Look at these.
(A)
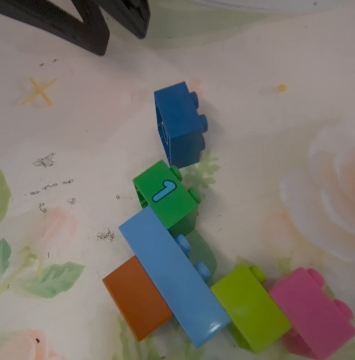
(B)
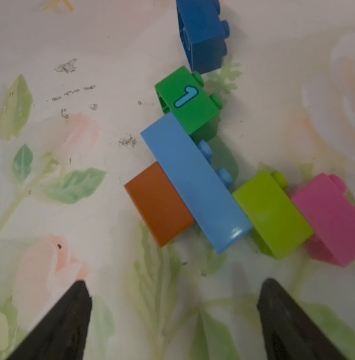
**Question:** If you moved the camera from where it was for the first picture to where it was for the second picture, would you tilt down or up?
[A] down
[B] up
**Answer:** [A] down

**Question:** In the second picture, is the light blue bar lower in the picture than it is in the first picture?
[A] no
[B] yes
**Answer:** [A] no

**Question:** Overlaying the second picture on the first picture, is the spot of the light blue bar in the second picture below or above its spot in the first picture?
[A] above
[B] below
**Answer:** [A] above

